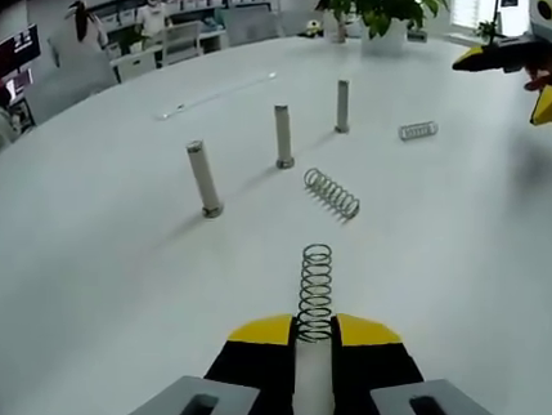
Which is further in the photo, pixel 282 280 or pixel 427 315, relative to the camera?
pixel 282 280

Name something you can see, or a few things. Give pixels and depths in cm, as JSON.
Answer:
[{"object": "spring", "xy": [315, 289], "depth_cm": 14.8}]

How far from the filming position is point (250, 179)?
23.7 cm

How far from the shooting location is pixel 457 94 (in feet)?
1.289

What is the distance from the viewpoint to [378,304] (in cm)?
13.4

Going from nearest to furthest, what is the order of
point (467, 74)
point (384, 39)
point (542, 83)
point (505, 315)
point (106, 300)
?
point (505, 315) → point (106, 300) → point (542, 83) → point (467, 74) → point (384, 39)

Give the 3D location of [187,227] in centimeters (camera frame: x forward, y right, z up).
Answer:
(19.9, -6.8, -1.5)

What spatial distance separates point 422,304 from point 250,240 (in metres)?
0.116

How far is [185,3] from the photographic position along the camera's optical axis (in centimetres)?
406.6

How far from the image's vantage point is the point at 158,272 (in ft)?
0.553

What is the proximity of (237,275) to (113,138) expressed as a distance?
0.348 meters

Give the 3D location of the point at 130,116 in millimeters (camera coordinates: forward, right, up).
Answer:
(444, -282, 163)

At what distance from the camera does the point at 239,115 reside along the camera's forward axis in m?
0.363

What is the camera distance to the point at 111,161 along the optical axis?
1.006 ft

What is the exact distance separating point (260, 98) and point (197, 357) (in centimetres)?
38.3

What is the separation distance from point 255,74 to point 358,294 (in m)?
0.548

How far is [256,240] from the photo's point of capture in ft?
0.598

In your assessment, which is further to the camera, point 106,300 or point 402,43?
point 402,43
